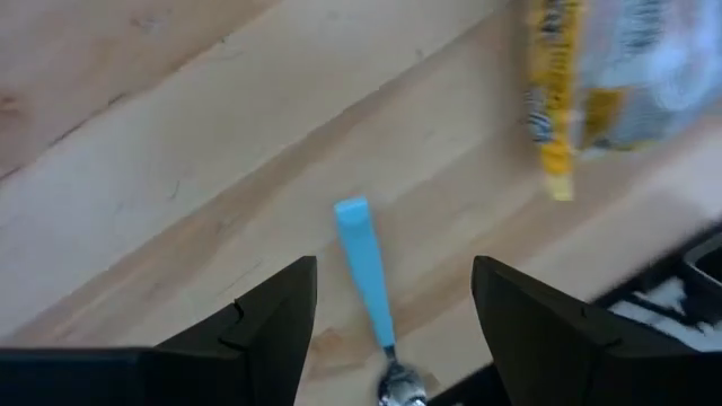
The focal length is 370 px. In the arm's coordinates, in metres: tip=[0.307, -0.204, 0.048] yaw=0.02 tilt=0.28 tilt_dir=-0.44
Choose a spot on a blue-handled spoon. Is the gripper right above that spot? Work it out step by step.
Blue-handled spoon: at (370, 296)
Where the gripper would land: (357, 196)
Gap right in the picture ≈ 0.005 m
Gap up in the picture ≈ -0.053 m
Picture right, in the arm's axes = (cos(yaw), sin(yaw)) = (cos(0.02), sin(0.02)) = (1.000, 0.020)
Picture up, in the arm's axes = (-sin(yaw), cos(yaw)) = (-0.020, 1.000)
Move = gap right × picture right + gap up × picture up = 0.005 × (1.000, 0.020) + (-0.053) × (-0.020, 1.000) = (0.006, -0.053) m
Target = tip + move = (0.307, -0.204) + (0.006, -0.053) = (0.313, -0.257) m
Length of the move = √(0.006² + (-0.053)²) = 0.053 m
Lined up (within 0.02 m)? 0.053 ≥ 0.02, so no
